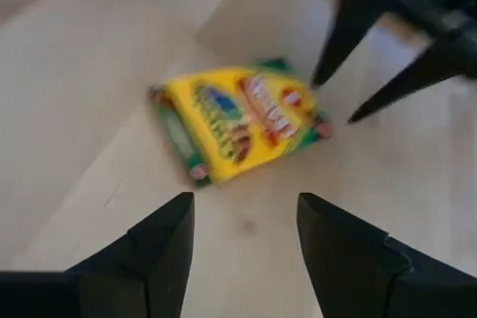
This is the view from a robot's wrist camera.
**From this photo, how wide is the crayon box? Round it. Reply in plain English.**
Maybe 3 in.

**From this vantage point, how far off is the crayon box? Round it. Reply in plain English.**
Depth: 8 in.

